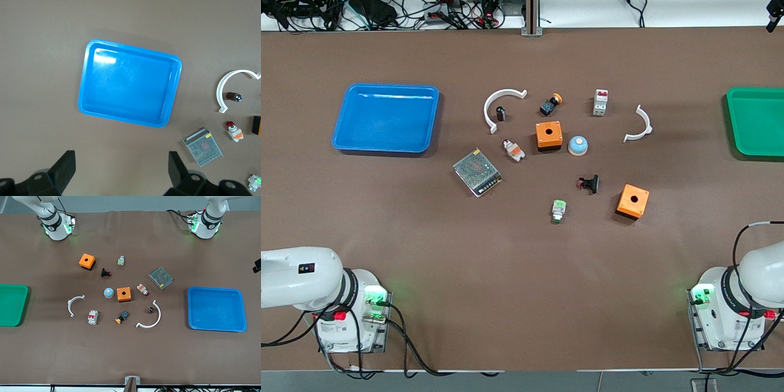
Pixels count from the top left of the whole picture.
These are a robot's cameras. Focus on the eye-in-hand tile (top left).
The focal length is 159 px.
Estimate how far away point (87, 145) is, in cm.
61.2
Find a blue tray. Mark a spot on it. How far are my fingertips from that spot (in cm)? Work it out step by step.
Where the fingertips would meet: pixel (121, 159), depth ≈ 16.4 cm
Blue tray: pixel (128, 81), depth ≈ 57.7 cm
Ahead = object depth − fingertip depth = 57.7 − 16.4 = 41.3 cm
Right of the fingertips ≈ -0.1 cm
Down from the fingertips ≈ -12.7 cm
Straight-line distance = √(ahead² + right² + down²) = √(41.3² + (-0.1)² + (-12.7)²) = 43.2 cm
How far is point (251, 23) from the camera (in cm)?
55.7
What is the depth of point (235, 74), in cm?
58.7
